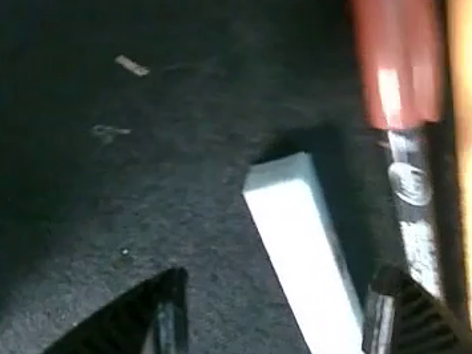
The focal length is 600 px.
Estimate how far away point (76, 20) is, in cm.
15.1
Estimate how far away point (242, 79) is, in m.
0.153
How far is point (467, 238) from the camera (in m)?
0.164
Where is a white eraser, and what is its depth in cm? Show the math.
Position in the image: (282, 190)
Endpoints: (277, 273), (340, 252)
Apparent size = √((340 - 277)² + (273 - 252)²) = 66 px
Physical size ≈ 1.9 cm
Distance = focal length · physical size / apparent size = 600 · 1.9 / 66 = 17.3 cm
